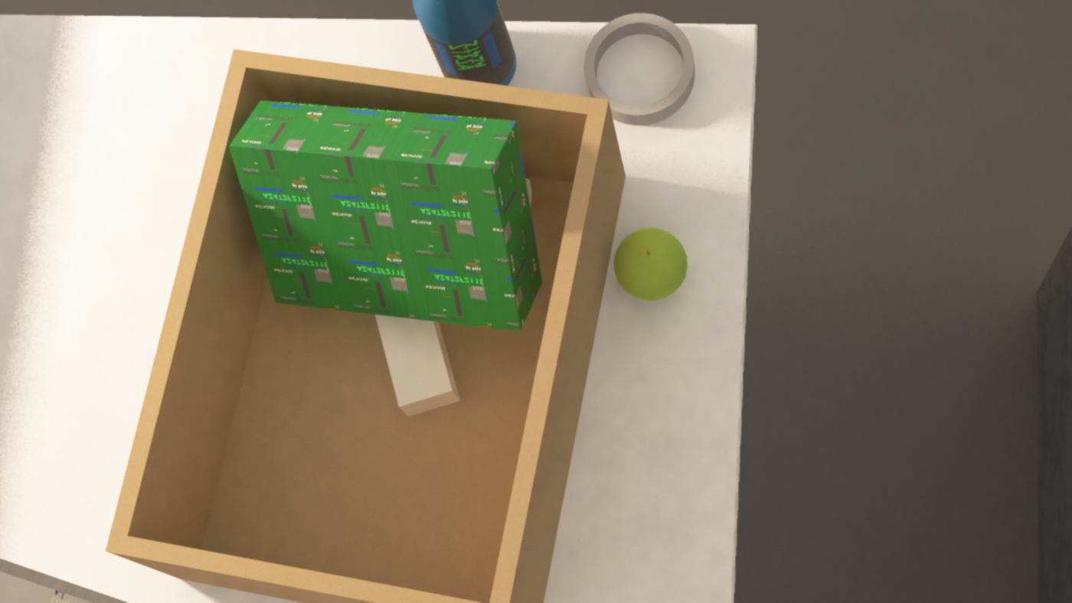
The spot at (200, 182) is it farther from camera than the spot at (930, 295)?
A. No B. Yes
A.
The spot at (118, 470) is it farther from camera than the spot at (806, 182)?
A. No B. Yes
A.
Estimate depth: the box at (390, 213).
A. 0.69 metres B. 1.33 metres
B.
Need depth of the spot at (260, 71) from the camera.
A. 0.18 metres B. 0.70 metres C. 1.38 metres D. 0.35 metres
C.
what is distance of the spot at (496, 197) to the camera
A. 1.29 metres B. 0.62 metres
A.
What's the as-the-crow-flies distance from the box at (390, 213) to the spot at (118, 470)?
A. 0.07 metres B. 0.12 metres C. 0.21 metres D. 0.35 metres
D.
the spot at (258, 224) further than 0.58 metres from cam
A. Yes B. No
A.
